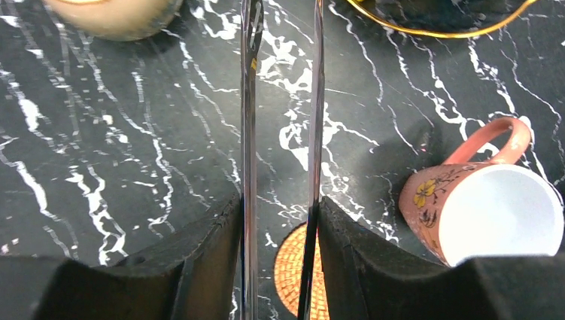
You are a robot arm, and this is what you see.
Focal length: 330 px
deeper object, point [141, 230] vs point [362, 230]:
point [141, 230]
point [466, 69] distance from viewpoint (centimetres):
29.9
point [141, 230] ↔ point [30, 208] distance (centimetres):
10.2
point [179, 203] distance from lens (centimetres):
29.9
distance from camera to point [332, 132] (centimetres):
29.9
